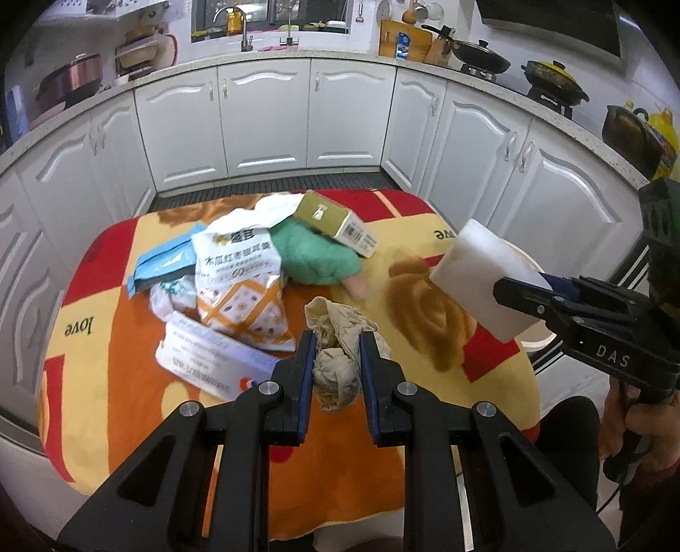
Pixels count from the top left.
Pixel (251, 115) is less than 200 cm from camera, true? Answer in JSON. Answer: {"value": true}
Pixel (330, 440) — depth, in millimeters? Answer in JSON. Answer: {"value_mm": 171}
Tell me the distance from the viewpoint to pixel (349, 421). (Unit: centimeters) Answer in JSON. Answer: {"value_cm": 18.2}
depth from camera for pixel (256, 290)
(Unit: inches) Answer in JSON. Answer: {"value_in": 8.4}
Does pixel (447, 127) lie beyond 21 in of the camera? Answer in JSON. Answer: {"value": true}
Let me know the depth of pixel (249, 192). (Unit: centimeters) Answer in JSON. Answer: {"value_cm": 131.2}
